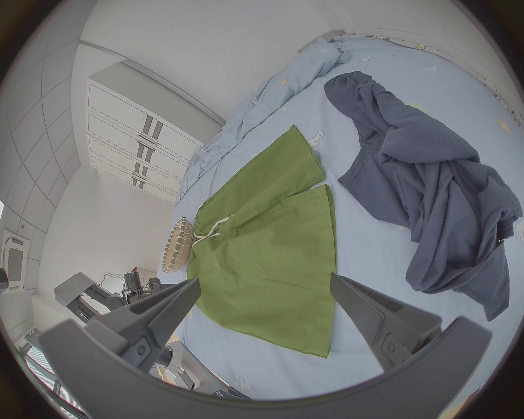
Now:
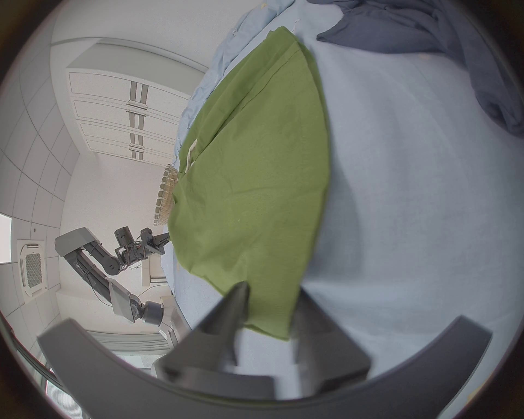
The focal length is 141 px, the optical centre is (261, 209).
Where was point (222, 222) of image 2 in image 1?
[261, 298]
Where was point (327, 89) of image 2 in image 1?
[339, 235]
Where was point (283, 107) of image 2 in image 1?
[311, 238]
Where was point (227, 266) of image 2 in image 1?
[271, 328]
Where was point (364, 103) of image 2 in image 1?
[356, 255]
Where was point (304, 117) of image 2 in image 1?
[324, 252]
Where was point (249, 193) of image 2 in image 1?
[286, 286]
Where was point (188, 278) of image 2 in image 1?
[210, 329]
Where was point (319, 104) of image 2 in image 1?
[334, 247]
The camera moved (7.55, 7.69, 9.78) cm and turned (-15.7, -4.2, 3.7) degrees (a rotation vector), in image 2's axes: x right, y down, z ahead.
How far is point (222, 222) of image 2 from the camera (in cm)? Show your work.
In image 1: (261, 298)
Lens distortion: too large to triangulate
Depth by eye: about 17.1 cm
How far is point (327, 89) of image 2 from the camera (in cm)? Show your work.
In image 1: (339, 235)
Lens distortion: too large to triangulate
Depth by eye: about 8.6 cm
